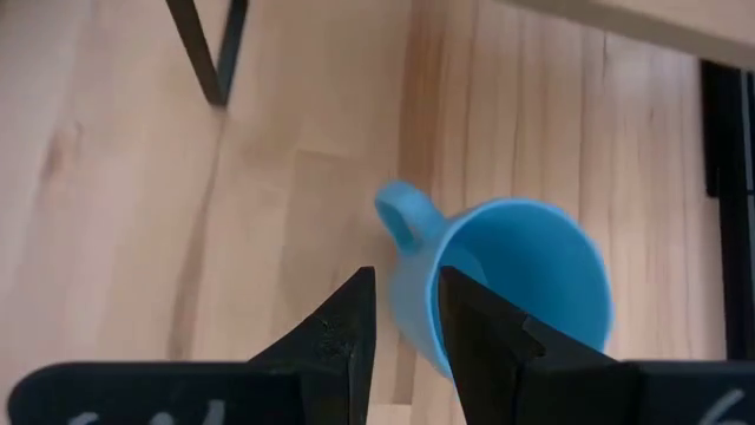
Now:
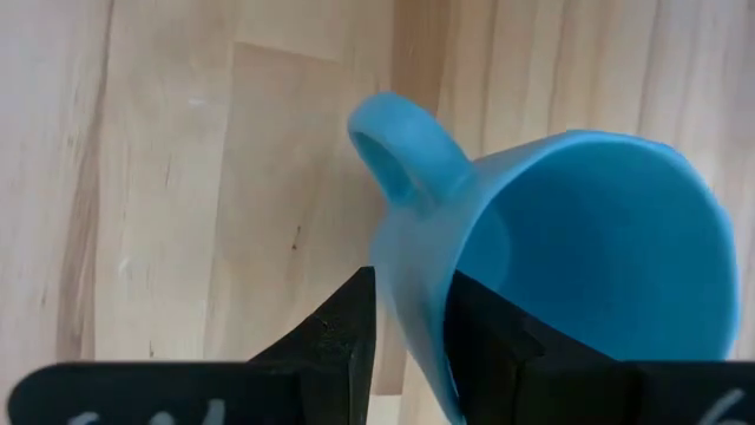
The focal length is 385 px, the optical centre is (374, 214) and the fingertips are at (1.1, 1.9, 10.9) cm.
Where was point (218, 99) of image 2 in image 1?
[285, 186]
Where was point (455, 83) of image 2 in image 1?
[443, 170]
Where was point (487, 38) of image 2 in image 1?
[463, 139]
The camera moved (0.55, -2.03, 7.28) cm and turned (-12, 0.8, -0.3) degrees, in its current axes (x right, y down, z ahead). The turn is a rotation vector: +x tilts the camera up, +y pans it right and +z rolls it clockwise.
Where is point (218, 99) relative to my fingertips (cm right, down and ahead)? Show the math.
Match in image 1: (285, 186)
Lens distortion: small
With the camera's turn undone = (285, 186) rotated by (12, -0.8, 0.3) degrees = (276, 102)
Shift in x = 276 - 218 = 58 px
Pixels from centre = 276 - 374 = -98 px
Depth = (focal length * move right - pixels from centre * move ahead) / shift = (385 * 0.55 - (-98) * 7.28) / 58 = (211.75 - (-713.44)) / 58 = 925.19 / 58 = 16.0 cm
Right of the camera = (x - centre x) * depth / focal length = (218 - 374) * 16.0 / 385 = -6.5 cm
Down from the camera = (y - centre y) * depth / focal length = (99 - 214) * 16.0 / 385 = -4.8 cm
Offset = (right, down, depth) - fingertips = (-6.5, -4.8, 16.0) - (1.1, 1.9, 10.9) = (-7.6, -6.7, 5.1) cm
Between the fingers? no
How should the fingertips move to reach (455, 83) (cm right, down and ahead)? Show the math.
Match in image 1: (443, 170)
Lens distortion: small, but the parallax is too slight for a reliable depth
Depth: about 18.2 cm
Right of the camera = (x - centre x) * depth / focal length = (455 - 374) * 18.2 / 385 = 3.8 cm
Down from the camera = (y - centre y) * depth / focal length = (83 - 214) * 18.2 / 385 = -6.2 cm
Offset = (right, down, depth) - fingertips = (3.8, -6.2, 18.2) - (1.1, 1.9, 10.9) = (2.7, -8.1, 7.3) cm
Between the fingers? no
